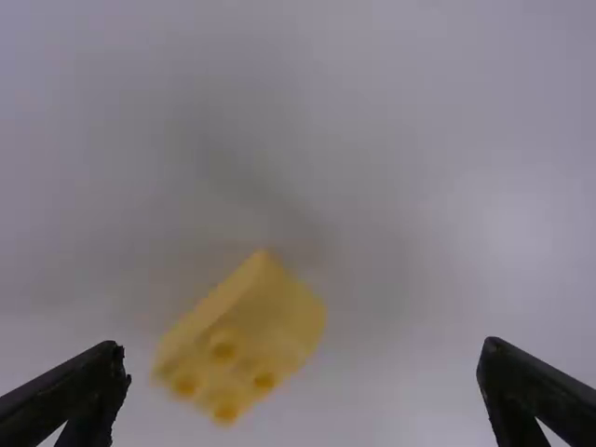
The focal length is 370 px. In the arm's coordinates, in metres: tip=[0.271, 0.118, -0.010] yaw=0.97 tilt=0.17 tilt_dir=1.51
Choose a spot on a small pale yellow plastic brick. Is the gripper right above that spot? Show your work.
Small pale yellow plastic brick: at (255, 330)
Where the gripper would land: (295, 329)
Gap right in the image ≈ -0.011 m
Gap up in the image ≈ 0.004 m
Image right, in the arm's axes = (cos(yaw), sin(yaw)) = (cos(0.97), sin(0.97)) = (0.565, 0.825)
Image up, in the arm's axes = (-sin(yaw), cos(yaw)) = (-0.825, 0.565)
Move = gap right × image right + gap up × image up = -0.011 × (0.565, 0.825) + 0.004 × (-0.825, 0.565) = (-0.010, -0.007) m
Target = tip + move = (0.271, 0.118) + (-0.010, -0.007) = (0.261, 0.111) m
Distance to move = √((-0.010)² + (-0.007)²) = 0.012 m
Lined up (within 0.02 m)? 0.012 < 0.02, so yes
